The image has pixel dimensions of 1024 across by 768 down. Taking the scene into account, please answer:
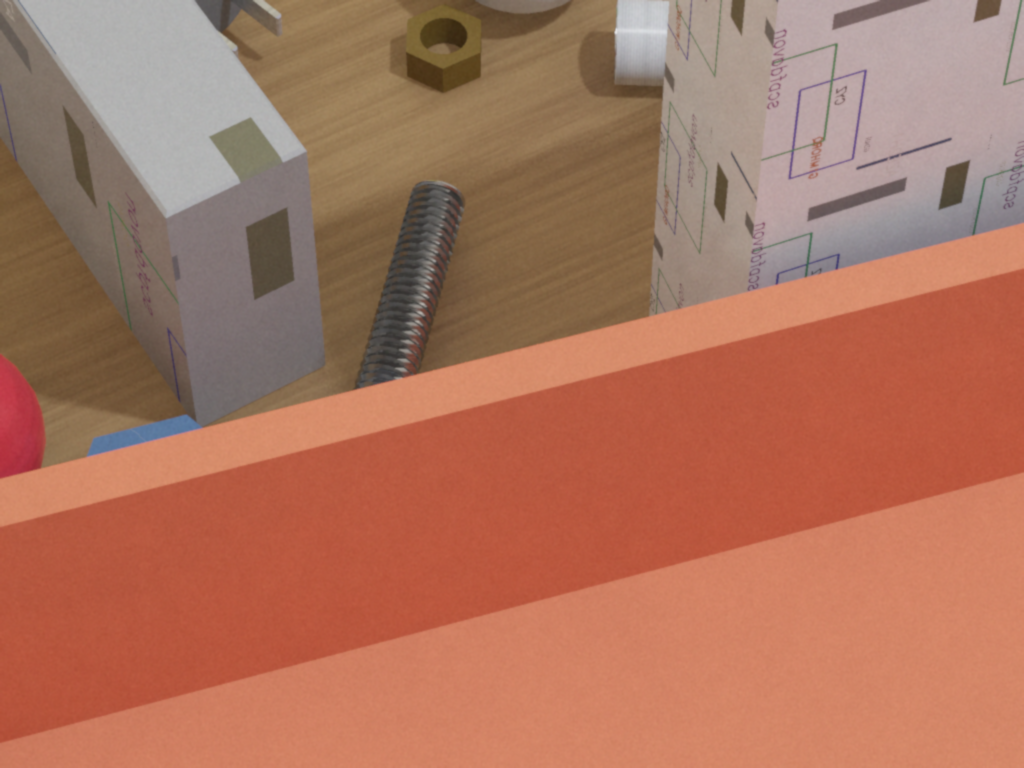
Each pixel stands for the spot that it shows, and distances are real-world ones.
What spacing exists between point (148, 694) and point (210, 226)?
3.48 inches

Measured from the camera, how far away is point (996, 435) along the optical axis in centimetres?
59.2

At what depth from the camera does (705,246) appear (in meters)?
0.571

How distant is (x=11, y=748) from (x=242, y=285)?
9.8 cm

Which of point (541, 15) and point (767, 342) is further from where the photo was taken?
point (541, 15)

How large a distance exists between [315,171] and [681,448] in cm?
13.1

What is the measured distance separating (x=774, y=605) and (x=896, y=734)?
35 mm

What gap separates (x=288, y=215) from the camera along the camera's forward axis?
579mm

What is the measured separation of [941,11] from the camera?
509mm

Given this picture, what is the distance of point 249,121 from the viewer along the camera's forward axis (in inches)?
22.46

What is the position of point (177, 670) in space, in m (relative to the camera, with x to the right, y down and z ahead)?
(-0.062, 0.053, 0.571)

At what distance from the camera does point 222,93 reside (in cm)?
57.4

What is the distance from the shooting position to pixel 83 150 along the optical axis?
0.593 m

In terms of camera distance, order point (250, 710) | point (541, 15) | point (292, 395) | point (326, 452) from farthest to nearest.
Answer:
point (541, 15) → point (292, 395) → point (250, 710) → point (326, 452)

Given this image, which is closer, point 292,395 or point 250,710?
point 250,710

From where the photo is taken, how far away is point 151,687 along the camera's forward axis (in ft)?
1.882

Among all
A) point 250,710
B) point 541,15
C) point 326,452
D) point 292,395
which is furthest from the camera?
point 541,15

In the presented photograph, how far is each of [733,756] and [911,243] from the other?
0.101m

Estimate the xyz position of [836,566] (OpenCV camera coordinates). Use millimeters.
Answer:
(63, 35, 595)

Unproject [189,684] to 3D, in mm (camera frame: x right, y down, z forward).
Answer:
(-61, 56, 577)

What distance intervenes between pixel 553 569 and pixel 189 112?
0.361ft

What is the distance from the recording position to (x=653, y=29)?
0.653m

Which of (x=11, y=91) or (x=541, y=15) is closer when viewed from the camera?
(x=11, y=91)
